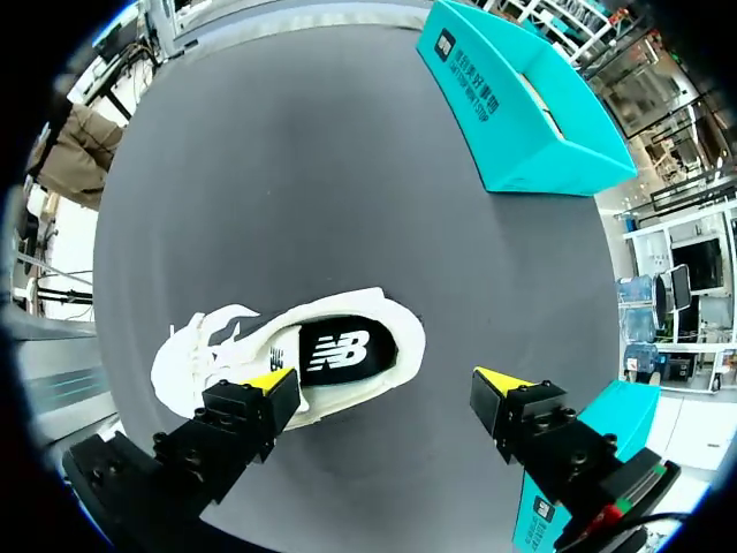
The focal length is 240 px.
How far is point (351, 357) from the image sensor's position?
0.196 m

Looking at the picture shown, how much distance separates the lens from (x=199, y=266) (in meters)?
0.216

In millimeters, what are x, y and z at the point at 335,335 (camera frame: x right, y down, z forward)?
(-43, 44, 199)

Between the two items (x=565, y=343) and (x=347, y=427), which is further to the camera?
(x=565, y=343)

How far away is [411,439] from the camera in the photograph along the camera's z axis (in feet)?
0.794

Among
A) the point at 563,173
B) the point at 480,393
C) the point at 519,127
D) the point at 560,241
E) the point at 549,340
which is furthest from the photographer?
the point at 560,241

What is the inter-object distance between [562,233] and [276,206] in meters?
0.416

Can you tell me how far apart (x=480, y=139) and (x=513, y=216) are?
11.4 centimetres

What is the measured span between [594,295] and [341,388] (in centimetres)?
44.6

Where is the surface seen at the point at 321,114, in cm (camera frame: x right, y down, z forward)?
(-8.7, -22.8, 26.0)

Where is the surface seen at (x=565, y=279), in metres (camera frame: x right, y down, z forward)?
(0.283, -0.007, 0.306)

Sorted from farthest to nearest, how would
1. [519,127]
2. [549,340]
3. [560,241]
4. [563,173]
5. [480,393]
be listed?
1. [560,241]
2. [549,340]
3. [563,173]
4. [519,127]
5. [480,393]

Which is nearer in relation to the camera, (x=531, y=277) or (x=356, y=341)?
(x=356, y=341)

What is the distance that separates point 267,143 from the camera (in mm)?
244

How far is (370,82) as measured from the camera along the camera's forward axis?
280mm

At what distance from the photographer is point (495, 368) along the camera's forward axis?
0.882ft

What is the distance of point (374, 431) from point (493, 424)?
198mm

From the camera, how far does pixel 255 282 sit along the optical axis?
22.8 cm

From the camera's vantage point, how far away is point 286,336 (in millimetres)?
149

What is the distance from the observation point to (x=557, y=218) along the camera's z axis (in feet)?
1.033

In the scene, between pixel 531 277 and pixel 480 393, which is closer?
pixel 480 393

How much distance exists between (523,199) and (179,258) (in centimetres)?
47.1

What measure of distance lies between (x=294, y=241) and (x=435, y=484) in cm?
35.8
